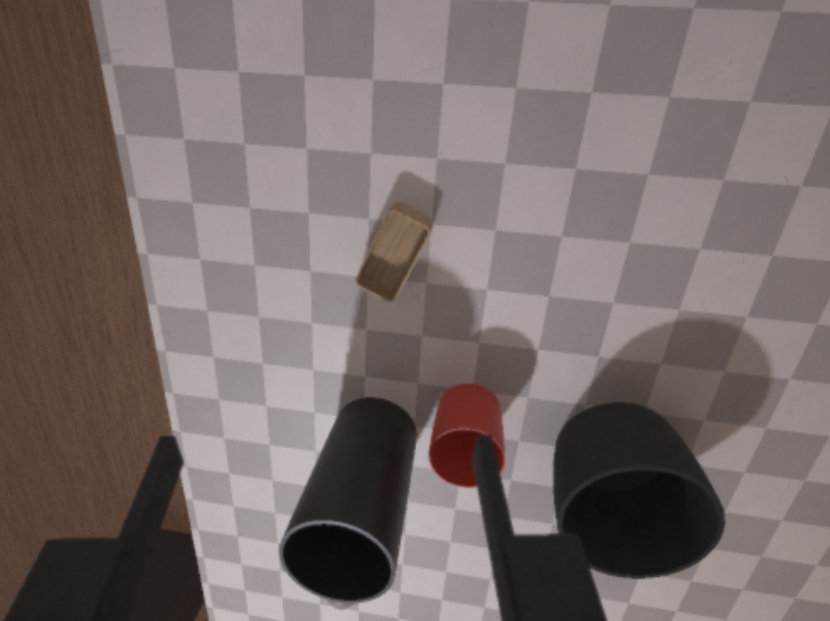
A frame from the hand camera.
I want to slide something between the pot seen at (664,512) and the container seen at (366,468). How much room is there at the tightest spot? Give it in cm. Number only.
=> 13.0
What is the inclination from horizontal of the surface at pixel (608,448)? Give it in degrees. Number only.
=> 88
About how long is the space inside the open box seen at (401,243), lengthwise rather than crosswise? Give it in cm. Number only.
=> 7.2
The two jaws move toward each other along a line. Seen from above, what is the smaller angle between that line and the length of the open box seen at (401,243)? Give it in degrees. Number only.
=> 65
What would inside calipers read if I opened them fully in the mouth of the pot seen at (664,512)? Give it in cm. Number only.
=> 12.1
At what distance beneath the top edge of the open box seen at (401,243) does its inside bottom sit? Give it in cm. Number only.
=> 2.5
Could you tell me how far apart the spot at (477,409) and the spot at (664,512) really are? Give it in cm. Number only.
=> 21.0
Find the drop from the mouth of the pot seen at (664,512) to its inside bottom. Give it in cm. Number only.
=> 9.6
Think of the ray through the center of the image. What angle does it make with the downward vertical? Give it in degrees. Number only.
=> 26
